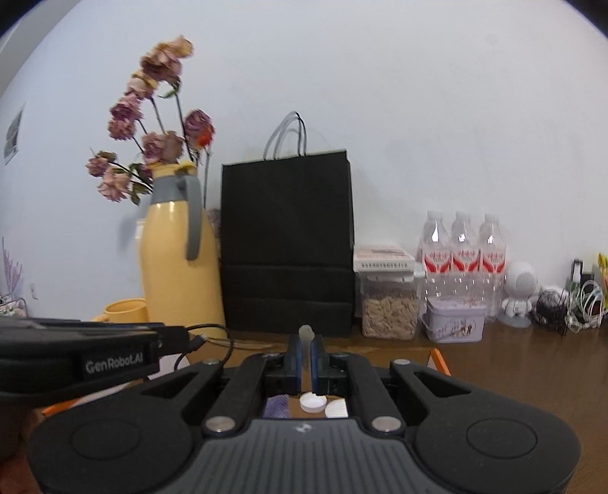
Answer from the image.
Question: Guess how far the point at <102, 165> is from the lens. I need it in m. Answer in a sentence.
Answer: In this image, the depth of the point at <102, 165> is roughly 0.506 metres.

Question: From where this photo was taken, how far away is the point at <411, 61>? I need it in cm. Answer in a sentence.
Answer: The distance between the lens and the point at <411, 61> is 45.8 centimetres.

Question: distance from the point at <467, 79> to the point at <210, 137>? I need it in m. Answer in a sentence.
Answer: Measured point to point, the point at <467, 79> and the point at <210, 137> are 0.554 metres apart.

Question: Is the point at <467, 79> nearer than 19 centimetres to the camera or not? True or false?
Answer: False.

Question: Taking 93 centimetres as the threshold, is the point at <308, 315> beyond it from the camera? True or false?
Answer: False.

